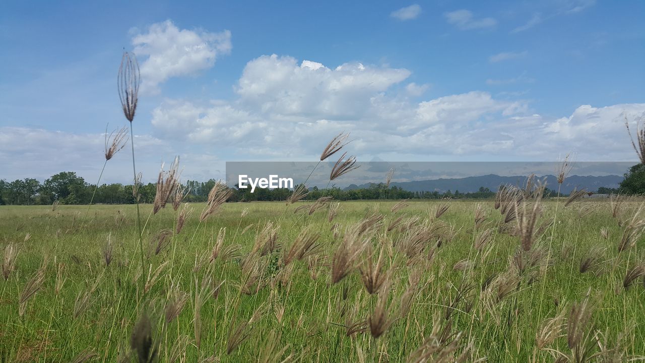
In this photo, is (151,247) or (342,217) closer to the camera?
(151,247)

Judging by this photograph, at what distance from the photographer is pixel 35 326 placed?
307 cm

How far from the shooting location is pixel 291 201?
3479 millimetres

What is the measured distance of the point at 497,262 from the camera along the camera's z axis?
5.59 m

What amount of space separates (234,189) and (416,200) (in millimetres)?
27003

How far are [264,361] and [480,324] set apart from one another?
151 centimetres

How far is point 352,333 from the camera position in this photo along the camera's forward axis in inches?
64.7

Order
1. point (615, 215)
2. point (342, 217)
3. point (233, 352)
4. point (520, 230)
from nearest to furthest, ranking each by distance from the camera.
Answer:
point (520, 230) < point (233, 352) < point (615, 215) < point (342, 217)

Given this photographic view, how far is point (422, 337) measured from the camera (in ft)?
6.84

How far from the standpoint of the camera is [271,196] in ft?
130

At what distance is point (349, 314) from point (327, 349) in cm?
34

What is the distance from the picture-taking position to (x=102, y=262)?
479 cm

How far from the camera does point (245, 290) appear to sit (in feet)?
7.51

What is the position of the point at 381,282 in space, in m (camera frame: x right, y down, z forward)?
(0.20, 0.35, 1.24)

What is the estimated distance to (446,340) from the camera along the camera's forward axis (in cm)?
179

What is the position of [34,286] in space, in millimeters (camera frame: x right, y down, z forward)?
(-1960, 712, 2445)

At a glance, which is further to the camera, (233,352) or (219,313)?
(219,313)

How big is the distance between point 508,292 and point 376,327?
1.55 metres

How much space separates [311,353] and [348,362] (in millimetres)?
239

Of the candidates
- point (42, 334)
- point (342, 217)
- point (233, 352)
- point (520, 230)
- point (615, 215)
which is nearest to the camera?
point (520, 230)

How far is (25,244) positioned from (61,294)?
180 inches

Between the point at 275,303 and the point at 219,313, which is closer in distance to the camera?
the point at 275,303

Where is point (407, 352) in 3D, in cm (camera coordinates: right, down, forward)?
(51, 102, 214)
